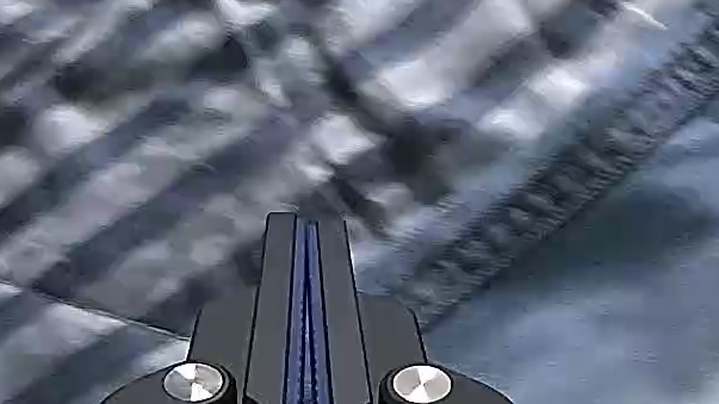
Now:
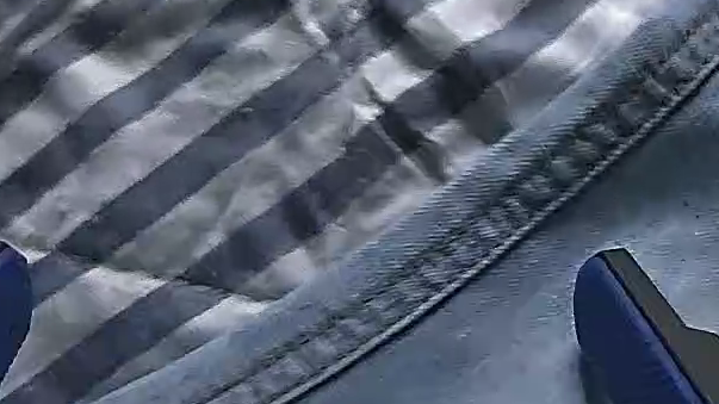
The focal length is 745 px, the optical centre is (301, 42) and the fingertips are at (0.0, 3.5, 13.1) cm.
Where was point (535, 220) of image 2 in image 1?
[473, 284]
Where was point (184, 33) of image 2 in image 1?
[153, 90]
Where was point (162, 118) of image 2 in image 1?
[130, 169]
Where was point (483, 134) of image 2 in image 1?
[426, 198]
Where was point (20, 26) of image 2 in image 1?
[6, 76]
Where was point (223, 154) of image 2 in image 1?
[183, 207]
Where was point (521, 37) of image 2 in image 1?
[470, 105]
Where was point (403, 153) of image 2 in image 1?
[349, 213]
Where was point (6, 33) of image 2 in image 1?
out of view
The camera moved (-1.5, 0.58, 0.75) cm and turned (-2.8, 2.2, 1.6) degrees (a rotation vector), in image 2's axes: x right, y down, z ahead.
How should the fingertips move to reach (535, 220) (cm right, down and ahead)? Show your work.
Same point in image 1: (473, 284)
Lens distortion: large, but it has little effect on this depth
With the camera's turn undone = (473, 284) rotated by (2.8, -2.2, -1.6) degrees = (447, 238)
Parallax in x = 447 − 535 = -88 px
Pixels from centre = 447 − 301 = 146 px
Depth = (focal length × move right − pixels from centre × move ahead) ÷ parallax = (745 × (-1.5) − 146 × 0.75) ÷ (-88) = (-1117.5 − 109.5) ÷ (-88) = -1227 ÷ (-88) = 13.9 cm
Right of the camera ≈ 4.7 cm
Down from the camera ≈ 3.5 cm
From the fingertips = (right, down, depth) − fingertips = (4.7, 3.5, 13.9) − (0.0, 3.5, 13.1) = (4.7, 0.0, 0.8) cm
Between the fingers? maybe
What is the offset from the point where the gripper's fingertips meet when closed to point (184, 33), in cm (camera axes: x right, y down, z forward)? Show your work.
Same point in image 1: (153, 90)
Lens distortion: small
With the camera's turn undone = (153, 90) rotated by (2.8, -2.2, -1.6) degrees = (124, 58)
Parallax in x = 124 − 184 = -60 px
Pixels from centre = 124 − 301 = -177 px
Depth = (focal length × move right − pixels from centre × move ahead) ÷ parallax = (745 × (-1.5) − (-177) × 0.75) ÷ (-60) = (-1117.5 − (-132.75)) ÷ (-60) = -984.75 ÷ (-60) = 16.4 cm
Right of the camera = (x − centre x) × depth ÷ focal length = (184 − 301) × 16.4 ÷ 745 = -2.6 cm
Down from the camera = (y − centre y) × depth ÷ focal length = (33 − 42) × 16.4 ÷ 745 = -0.2 cm
From the fingertips = (right, down, depth) − fingertips = (-2.6, -0.2, 16.4) − (0.0, 3.5, 13.1) = (-2.6, -3.7, 3.3) cm
Between the fingers? no
